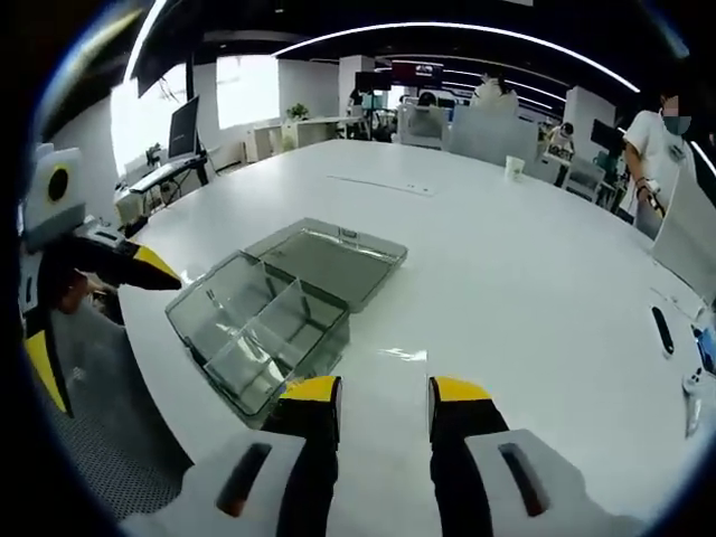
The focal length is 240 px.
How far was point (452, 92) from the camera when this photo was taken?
4.57 metres

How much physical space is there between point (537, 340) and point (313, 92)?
255.30 inches

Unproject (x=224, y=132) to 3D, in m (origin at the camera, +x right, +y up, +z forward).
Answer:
(-2.953, 2.682, 3.300)

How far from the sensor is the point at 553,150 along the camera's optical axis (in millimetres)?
2274

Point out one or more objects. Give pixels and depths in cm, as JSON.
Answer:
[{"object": "white bench", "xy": [503, 256], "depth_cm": 32.4}, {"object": "compartmented fixture box", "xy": [263, 319], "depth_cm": 17.0}]

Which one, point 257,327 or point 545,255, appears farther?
point 545,255

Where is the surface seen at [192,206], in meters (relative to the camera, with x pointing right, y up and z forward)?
(-0.504, 0.176, 0.488)

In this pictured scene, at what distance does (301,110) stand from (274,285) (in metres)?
4.60

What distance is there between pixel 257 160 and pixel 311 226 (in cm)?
447.3

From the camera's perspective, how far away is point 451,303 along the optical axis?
25.0 centimetres

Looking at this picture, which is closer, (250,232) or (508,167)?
(250,232)

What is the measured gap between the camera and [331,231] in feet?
1.03

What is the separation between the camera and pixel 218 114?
9.919ft

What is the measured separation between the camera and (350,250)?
0.29m

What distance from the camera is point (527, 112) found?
371.0 cm

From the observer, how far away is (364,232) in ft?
1.20

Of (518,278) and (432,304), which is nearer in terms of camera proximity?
(432,304)

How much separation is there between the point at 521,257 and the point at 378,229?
9.28 inches
